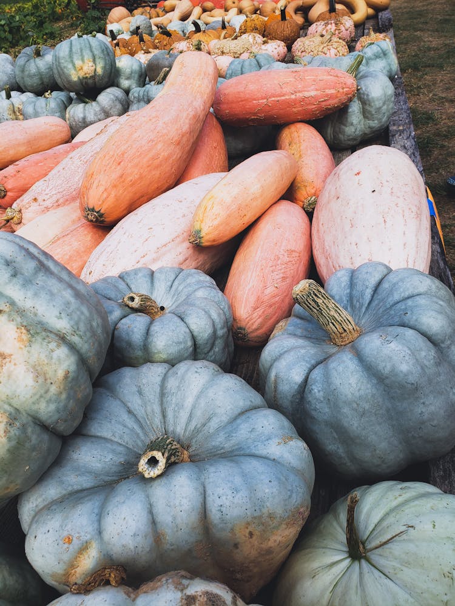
8 cm wide hole, the orange squash located at (150,143) pass or not
Return a boolean. -> False
teleop here, will the blue-gray pumpkin located at (171,482) fit between the pads at 20 cm open? Return a boolean. -> False
Looking at the pumpkin stem located at (326,312), how wide is it? -> 3.8 cm.
